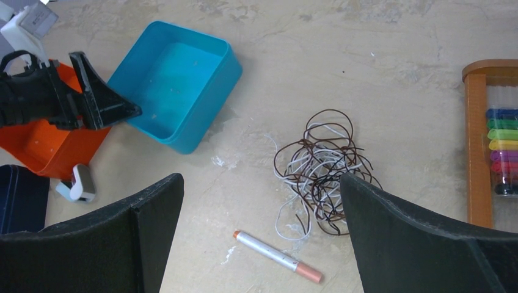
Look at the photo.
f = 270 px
the orange tray at pixel (72, 149) horizontal side vs hand:
Left
the blue bin at pixel (177, 74) from gripper fingertips:
40.1 centimetres
forward distance from fingertips along the approach axis to the orange tray at pixel (72, 149):
19.5 centimetres
